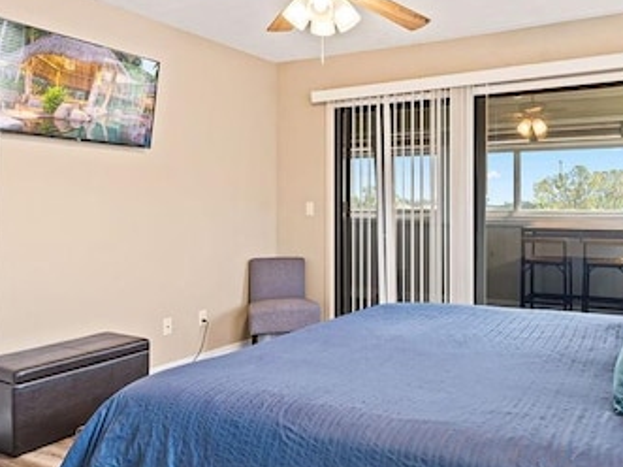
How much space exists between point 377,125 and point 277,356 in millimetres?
2857

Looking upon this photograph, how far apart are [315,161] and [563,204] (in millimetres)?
2093

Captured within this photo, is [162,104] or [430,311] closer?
[430,311]

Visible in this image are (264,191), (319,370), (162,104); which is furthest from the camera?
(264,191)

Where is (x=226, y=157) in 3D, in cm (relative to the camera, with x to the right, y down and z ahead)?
(-65, -61, 490)

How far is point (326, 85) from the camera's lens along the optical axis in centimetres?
502

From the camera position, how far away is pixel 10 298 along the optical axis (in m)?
3.59

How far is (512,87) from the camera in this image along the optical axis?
4.04m

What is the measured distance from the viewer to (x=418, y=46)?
451cm

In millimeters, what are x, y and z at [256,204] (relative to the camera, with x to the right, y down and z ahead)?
(-436, -250, 5188)

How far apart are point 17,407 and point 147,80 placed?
82.7 inches

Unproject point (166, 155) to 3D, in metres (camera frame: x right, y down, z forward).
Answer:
(-1.00, -0.56, 4.43)

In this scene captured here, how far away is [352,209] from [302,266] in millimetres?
665

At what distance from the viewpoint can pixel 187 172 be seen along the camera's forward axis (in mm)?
4592

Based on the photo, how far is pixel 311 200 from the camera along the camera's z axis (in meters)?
5.16

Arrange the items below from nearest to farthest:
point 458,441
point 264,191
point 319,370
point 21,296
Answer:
point 458,441 < point 319,370 < point 21,296 < point 264,191

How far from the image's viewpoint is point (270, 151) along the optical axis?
5294mm

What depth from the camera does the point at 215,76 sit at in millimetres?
4764

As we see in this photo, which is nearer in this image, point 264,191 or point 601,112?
point 601,112

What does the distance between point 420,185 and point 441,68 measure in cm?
91

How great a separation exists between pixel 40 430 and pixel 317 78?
3259mm

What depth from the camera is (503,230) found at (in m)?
4.55
